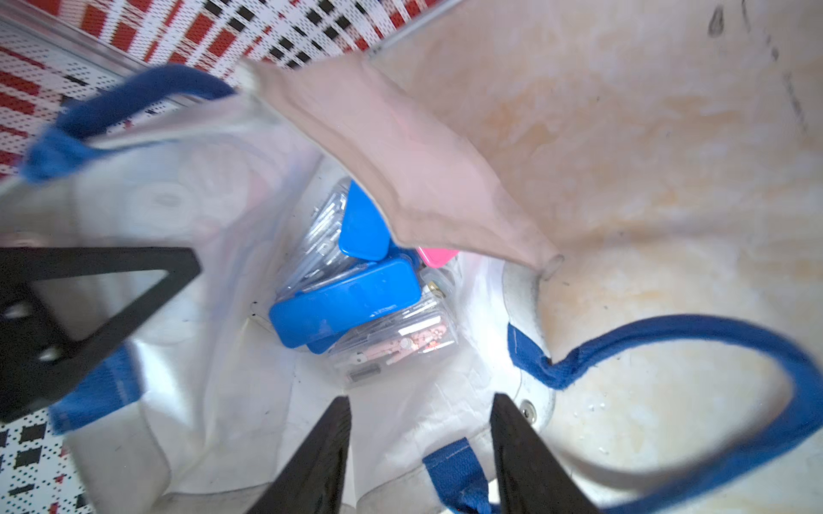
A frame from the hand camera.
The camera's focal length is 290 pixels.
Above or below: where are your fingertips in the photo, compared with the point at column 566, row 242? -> Below.
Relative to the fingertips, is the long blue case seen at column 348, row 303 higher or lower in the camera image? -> Higher.
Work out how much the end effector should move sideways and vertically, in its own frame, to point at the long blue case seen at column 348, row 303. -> 64 millimeters to the left / 82 millimeters down.
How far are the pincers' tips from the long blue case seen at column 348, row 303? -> 204 millimeters.
